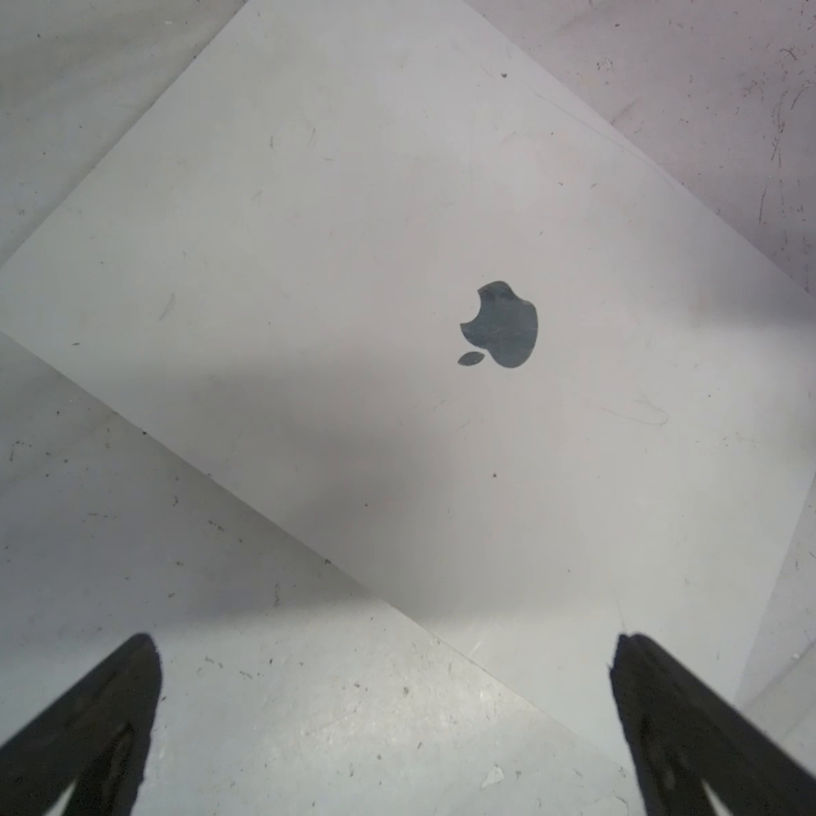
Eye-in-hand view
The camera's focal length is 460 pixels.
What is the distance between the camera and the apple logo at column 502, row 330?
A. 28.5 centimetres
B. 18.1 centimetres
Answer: B.
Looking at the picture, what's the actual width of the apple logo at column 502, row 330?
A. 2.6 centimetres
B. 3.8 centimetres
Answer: A.
